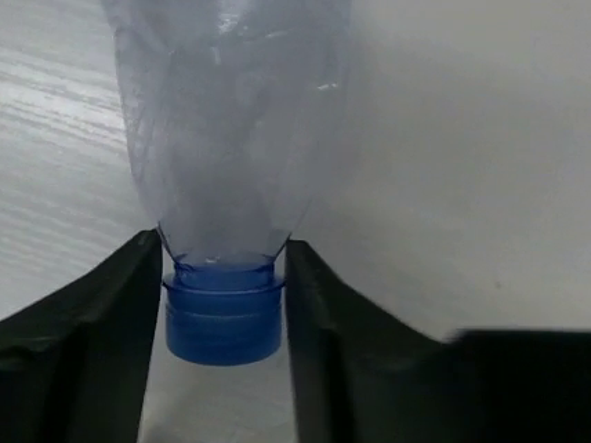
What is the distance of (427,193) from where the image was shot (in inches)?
7.35

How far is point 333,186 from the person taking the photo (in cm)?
18.2

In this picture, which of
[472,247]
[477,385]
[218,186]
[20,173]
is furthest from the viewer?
[472,247]

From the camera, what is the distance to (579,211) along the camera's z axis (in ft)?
0.637

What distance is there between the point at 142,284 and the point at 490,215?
12.4 cm

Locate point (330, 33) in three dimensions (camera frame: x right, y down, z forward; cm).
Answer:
(1.1, -5.9, 17.0)

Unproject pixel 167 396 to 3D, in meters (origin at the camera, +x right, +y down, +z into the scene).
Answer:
(-0.044, 0.061, 0.188)

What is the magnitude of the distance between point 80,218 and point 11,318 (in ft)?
0.305

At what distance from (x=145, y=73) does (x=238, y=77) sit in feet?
0.090

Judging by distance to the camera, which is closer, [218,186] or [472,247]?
[218,186]

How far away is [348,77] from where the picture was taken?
177 mm

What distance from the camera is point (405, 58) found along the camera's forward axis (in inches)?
7.02

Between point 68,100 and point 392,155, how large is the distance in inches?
4.25

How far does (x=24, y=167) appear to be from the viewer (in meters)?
0.169

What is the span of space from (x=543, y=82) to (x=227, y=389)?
0.149 meters

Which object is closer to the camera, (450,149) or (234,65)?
(234,65)

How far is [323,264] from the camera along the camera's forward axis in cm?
12.4

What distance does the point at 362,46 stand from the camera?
17.6 cm

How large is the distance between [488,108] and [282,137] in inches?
2.85

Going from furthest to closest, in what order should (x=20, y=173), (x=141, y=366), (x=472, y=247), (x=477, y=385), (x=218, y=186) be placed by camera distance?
(x=472, y=247)
(x=20, y=173)
(x=218, y=186)
(x=141, y=366)
(x=477, y=385)

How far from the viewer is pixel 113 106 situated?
0.170 meters

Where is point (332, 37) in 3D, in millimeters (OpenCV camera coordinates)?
(11, -58, 170)

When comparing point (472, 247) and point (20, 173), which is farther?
point (472, 247)
